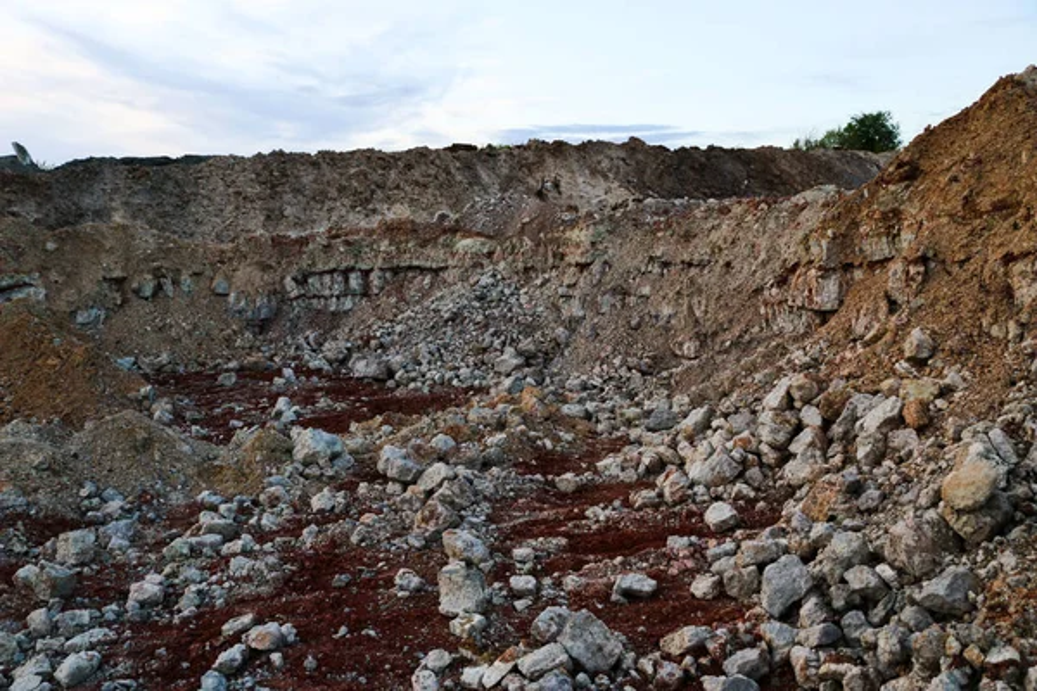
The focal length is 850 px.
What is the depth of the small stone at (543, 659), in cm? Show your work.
Endpoints: (517, 669), (567, 652)
Actual size ≈ 36.0 cm
Apparent size = √((567 - 517)² + (669 - 652)²) = 53 px
Depth = focal length × actual size / apparent size = 850 × 36.0 / 53 = 577.4 cm
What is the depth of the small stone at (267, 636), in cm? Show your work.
Endpoints: (245, 639), (284, 639)
Actual size ≈ 30.4 cm
Apparent size = 284 - 245 = 39 px
Depth = focal length × actual size / apparent size = 850 × 30.4 / 39 = 662.6 cm
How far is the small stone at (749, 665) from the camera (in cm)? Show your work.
Endpoints: (722, 664), (770, 664)
Actual size ≈ 32.5 cm
Apparent size = 770 - 722 = 48 px
Depth = focal length × actual size / apparent size = 850 × 32.5 / 48 = 575.5 cm
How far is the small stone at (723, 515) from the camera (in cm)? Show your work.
Endpoints: (703, 517), (739, 517)
Actual size ≈ 34.6 cm
Apparent size = 739 - 703 = 36 px
Depth = focal length × actual size / apparent size = 850 × 34.6 / 36 = 816.9 cm
